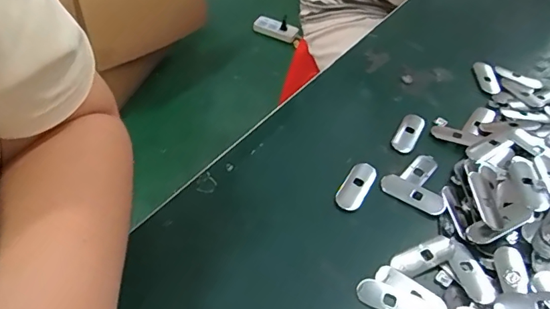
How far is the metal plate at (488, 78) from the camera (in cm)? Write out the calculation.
Edges: (479, 62), (493, 95)
Real size ≈ 3.7 cm
Size in pixels = √((493 - 479)² + (95 - 62)²) = 36 px
Focal length ≈ 460 px
Depth = focal length · real size / size in pixels = 460 · 3.7 / 36 = 47.3 cm
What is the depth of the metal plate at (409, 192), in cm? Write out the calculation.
Edges: (381, 179), (445, 209)
Real size ≈ 5.5 cm
Size in pixels = √((445 - 381)² + (209 - 179)²) = 71 px
Depth = focal length · real size / size in pixels = 460 · 5.5 / 71 = 35.6 cm
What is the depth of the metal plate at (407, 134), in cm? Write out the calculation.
Edges: (418, 115), (398, 152)
Real size ≈ 3.8 cm
Size in pixels = √((418 - 398)² + (152 - 115)²) = 42 px
Depth = focal length · real size / size in pixels = 460 · 3.8 / 42 = 41.6 cm
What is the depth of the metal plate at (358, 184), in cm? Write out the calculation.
Edges: (369, 164), (342, 209)
Real size ≈ 4.2 cm
Size in pixels = √((369 - 342)² + (209 - 164)²) = 52 px
Depth = focal length · real size / size in pixels = 460 · 4.2 / 52 = 37.2 cm
